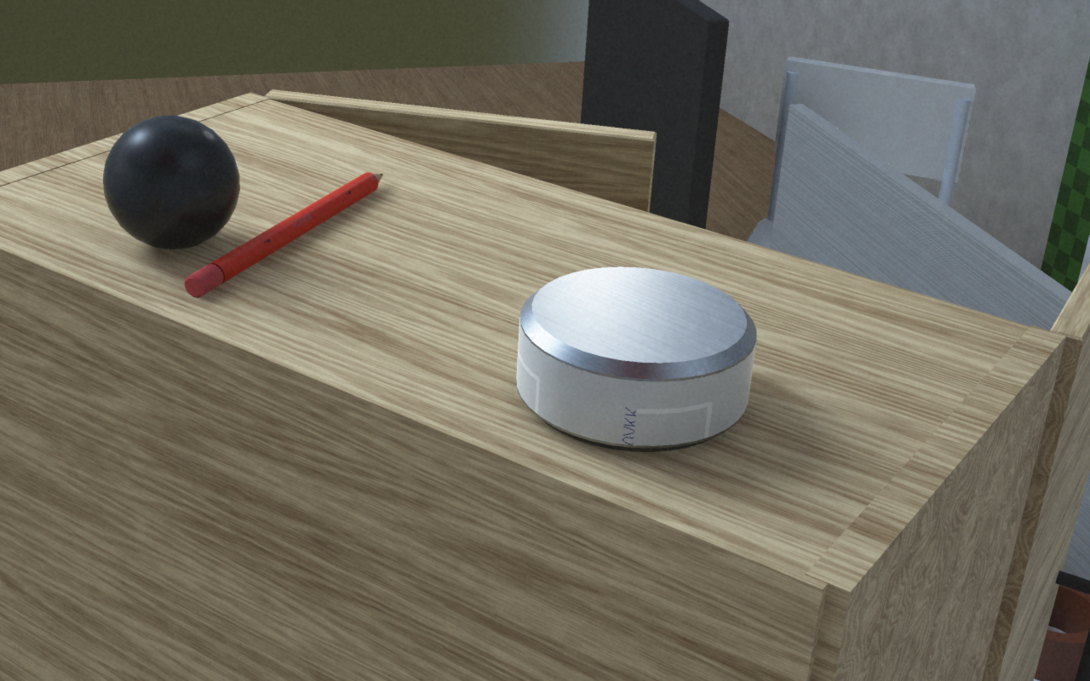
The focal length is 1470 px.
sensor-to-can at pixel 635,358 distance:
492 millimetres.
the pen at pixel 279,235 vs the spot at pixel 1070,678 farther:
The spot at pixel 1070,678.
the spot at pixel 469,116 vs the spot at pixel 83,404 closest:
The spot at pixel 83,404.
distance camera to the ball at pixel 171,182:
599 millimetres.
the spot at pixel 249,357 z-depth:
556 millimetres.
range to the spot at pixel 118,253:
627 millimetres.
